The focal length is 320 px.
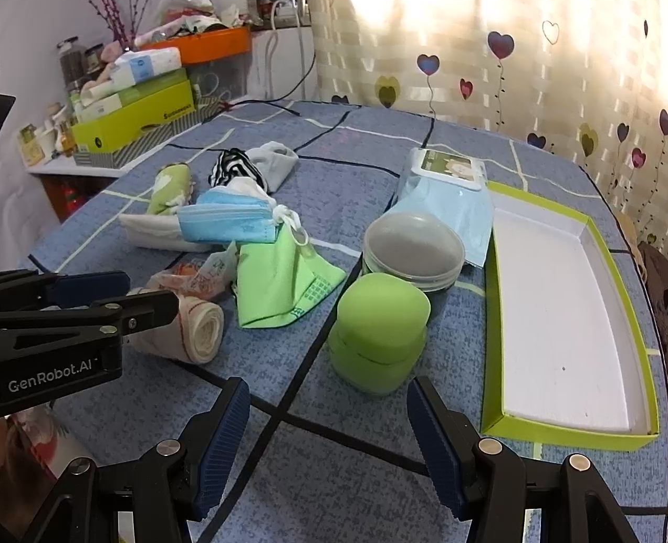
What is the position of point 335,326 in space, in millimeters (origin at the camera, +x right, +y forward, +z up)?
(1, 179, -31)

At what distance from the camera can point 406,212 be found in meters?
0.235

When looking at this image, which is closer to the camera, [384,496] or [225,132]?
[384,496]

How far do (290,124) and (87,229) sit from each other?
15.34 inches

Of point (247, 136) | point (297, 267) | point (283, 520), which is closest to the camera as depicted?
point (283, 520)

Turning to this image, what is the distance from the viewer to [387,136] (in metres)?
0.511

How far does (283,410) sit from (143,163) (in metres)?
0.498

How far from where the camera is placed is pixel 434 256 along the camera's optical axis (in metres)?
0.205

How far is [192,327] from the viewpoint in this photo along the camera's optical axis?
0.185 meters

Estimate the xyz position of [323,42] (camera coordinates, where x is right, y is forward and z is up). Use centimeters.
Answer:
(-1.8, 57.3, 49.8)

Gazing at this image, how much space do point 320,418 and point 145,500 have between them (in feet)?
0.474

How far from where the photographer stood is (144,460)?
0.201ft

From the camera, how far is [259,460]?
160 mm

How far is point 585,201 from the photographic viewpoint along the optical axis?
15.36 inches

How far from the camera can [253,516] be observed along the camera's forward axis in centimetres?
13.5

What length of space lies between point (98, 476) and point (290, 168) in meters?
0.378

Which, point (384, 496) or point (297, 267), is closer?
point (384, 496)

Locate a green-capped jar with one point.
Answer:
(379, 336)
